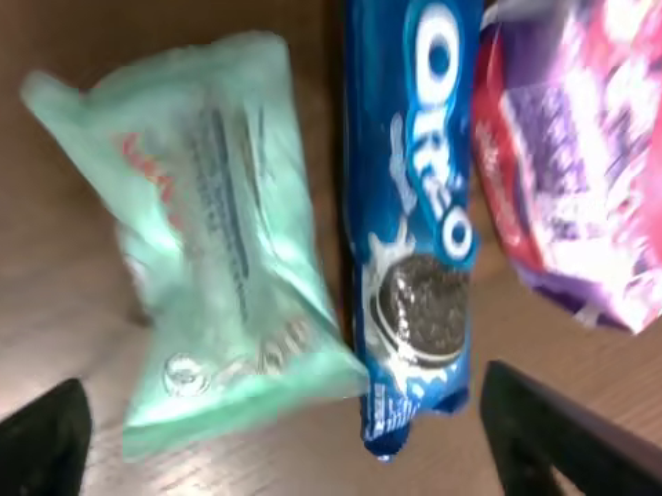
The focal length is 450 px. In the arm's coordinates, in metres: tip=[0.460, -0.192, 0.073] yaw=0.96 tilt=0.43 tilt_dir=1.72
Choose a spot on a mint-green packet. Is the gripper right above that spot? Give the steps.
Mint-green packet: at (208, 248)
Going straight down, the gripper lands at: (226, 339)
Offset right in the image ≈ -0.005 m
Offset up in the image ≈ 0.028 m
Image right, in the arm's axes = (cos(yaw), sin(yaw)) = (cos(0.96), sin(0.96)) = (0.574, 0.819)
Image up, in the arm's axes = (-sin(yaw), cos(yaw)) = (-0.819, 0.574)
Move = offset right · image right + offset up · image up = -0.005 · (0.574, 0.819) + 0.028 · (-0.819, 0.574) = (-0.026, 0.012) m
New position = tip + move = (0.460, -0.192) + (-0.026, 0.012) = (0.434, -0.180) m
Length of the move = √((-0.026)² + 0.012²) = 0.029 m
Lined up (within 0.02 m)? 0.029 ≥ 0.02, so no
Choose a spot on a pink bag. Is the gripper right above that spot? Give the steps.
Pink bag: at (610, 152)
Going straight down, the gripper lands at: (226, 339)
Offset right in the image ≈ 0.119 m
Offset up in the image ≈ 0.058 m
Image right, in the arm's axes = (cos(yaw), sin(yaw)) = (cos(0.96), sin(0.96)) = (0.574, 0.819)
Image up, in the arm's axes = (-sin(yaw), cos(yaw)) = (-0.819, 0.574)
Move = offset right · image right + offset up · image up = 0.119 · (0.574, 0.819) + 0.058 · (-0.819, 0.574) = (0.021, 0.131) m
New position = tip + move = (0.460, -0.192) + (0.021, 0.131) = (0.481, -0.061) m
Length of the move = √(0.021² + 0.131²) = 0.133 m
Lined up (within 0.02 m)? 0.133 ≥ 0.02, so no
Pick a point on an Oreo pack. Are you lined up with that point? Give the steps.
Oreo pack: at (415, 207)
Going straight down, the gripper lands at: (226, 339)
Offset right in the image ≈ 0.062 m
Offset up in the image ≈ 0.040 m
Image right, in the arm's axes = (cos(yaw), sin(yaw)) = (cos(0.96), sin(0.96)) = (0.574, 0.819)
Image up, in the arm's axes = (-sin(yaw), cos(yaw)) = (-0.819, 0.574)
Move = offset right · image right + offset up · image up = 0.062 · (0.574, 0.819) + 0.040 · (-0.819, 0.574) = (0.003, 0.074) m
New position = tip + move = (0.460, -0.192) + (0.003, 0.074) = (0.463, -0.118) m
Length of the move = √(0.003² + 0.074²) = 0.074 m
Lined up (within 0.02 m)? 0.074 ≥ 0.02, so no
